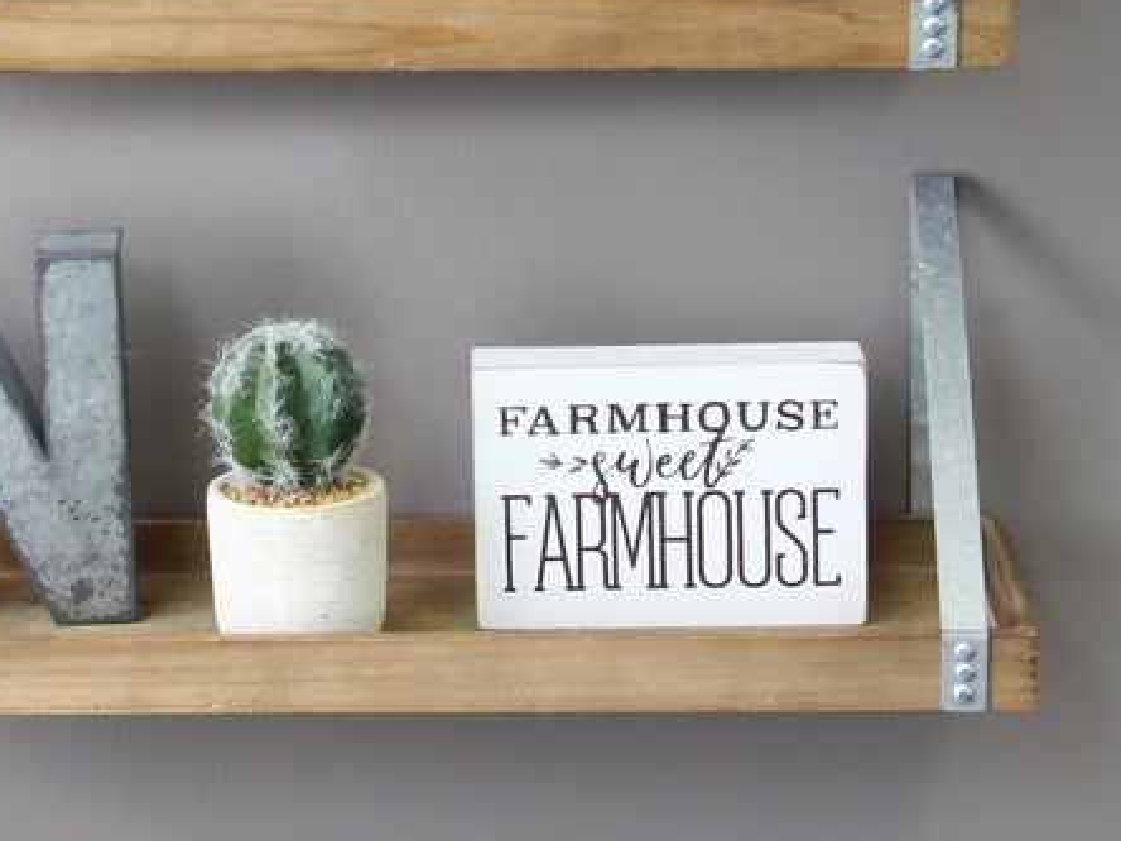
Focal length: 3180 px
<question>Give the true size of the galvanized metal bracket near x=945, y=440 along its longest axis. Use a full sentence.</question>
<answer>From one end to the other, the galvanized metal bracket near x=945, y=440 is roughly 0.8 ft.</answer>
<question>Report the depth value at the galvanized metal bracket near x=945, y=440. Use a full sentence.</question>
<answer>From where the picture was taken, the galvanized metal bracket near x=945, y=440 is about 4.7 ft away.</answer>
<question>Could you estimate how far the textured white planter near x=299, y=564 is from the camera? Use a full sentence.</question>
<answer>In this image, the depth of the textured white planter near x=299, y=564 is roughly 4.5 ft.</answer>
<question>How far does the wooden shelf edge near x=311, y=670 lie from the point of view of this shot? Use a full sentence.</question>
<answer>From where the picture was taken, the wooden shelf edge near x=311, y=670 is about 4.5 ft away.</answer>
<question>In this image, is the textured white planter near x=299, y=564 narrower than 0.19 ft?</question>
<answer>No.</answer>
